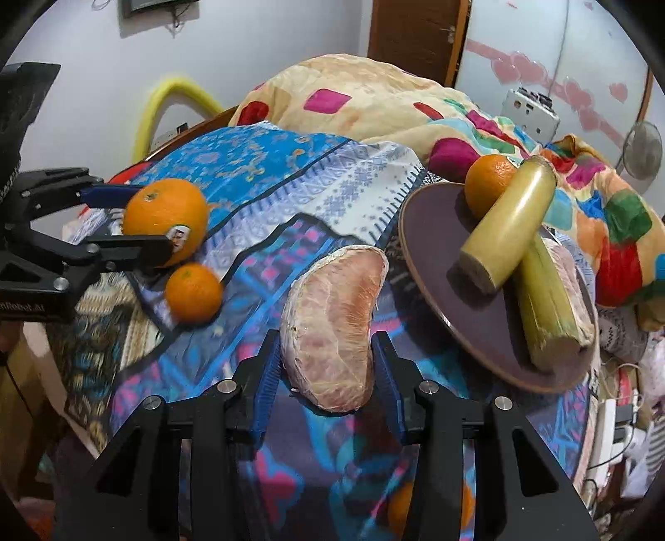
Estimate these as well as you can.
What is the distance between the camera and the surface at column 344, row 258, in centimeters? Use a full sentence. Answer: Measured from the camera, the surface at column 344, row 258 is 14.0 centimeters away.
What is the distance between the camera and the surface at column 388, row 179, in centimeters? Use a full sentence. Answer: Measured from the camera, the surface at column 388, row 179 is 22.5 centimeters away.
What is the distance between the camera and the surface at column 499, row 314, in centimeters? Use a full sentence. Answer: Measured from the camera, the surface at column 499, row 314 is 13.8 centimeters away.
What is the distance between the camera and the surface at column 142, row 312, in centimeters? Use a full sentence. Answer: Measured from the camera, the surface at column 142, row 312 is 13.0 centimeters away.
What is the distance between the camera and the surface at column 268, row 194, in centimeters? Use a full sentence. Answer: Measured from the camera, the surface at column 268, row 194 is 21.1 centimeters away.
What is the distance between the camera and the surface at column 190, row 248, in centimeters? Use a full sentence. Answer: Measured from the camera, the surface at column 190, row 248 is 14.4 centimeters away.
